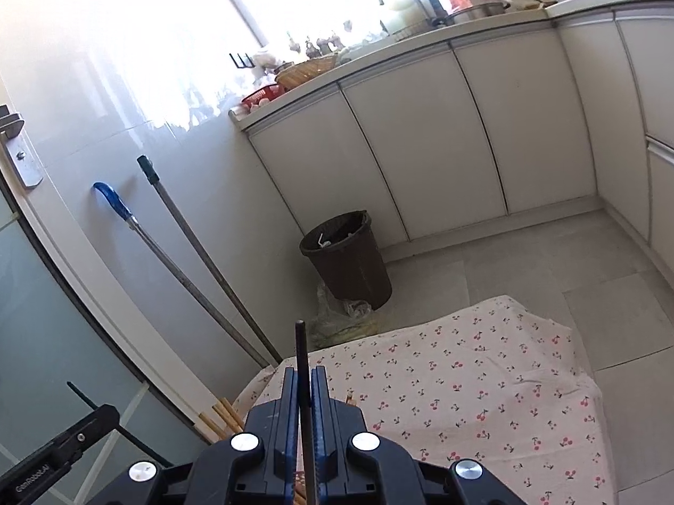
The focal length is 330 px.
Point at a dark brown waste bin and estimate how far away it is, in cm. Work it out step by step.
Position in the image: (351, 266)
Edge pixels: (319, 274), (380, 255)
Apparent size = sqrt((380 - 319)**2 + (274 - 255)**2) = 64 px
True size ~ 21.3 cm
Depth = focal length * true size / apparent size = 330 * 21.3 / 64 = 109.8 cm
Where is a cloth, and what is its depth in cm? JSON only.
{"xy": [490, 384], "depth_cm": 39.8}
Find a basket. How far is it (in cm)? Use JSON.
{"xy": [309, 69], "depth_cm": 98.5}
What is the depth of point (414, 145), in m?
0.969
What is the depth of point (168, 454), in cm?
51.0
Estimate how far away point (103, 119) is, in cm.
60.4
